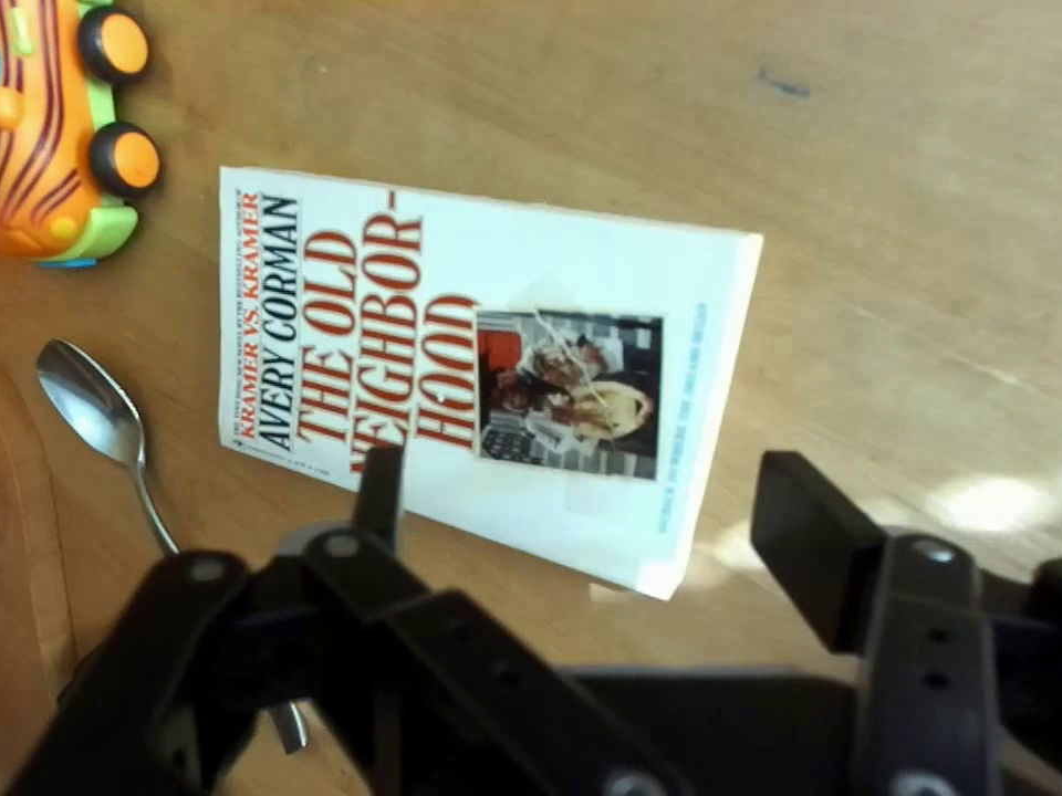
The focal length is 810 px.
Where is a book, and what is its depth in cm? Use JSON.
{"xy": [553, 266], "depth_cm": 23.5}
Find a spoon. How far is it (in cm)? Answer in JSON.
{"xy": [93, 404], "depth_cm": 35.9}
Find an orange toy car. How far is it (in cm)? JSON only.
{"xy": [28, 132], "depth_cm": 29.9}
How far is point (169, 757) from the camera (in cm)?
8.2
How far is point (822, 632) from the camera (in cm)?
13.6
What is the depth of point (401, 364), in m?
0.269
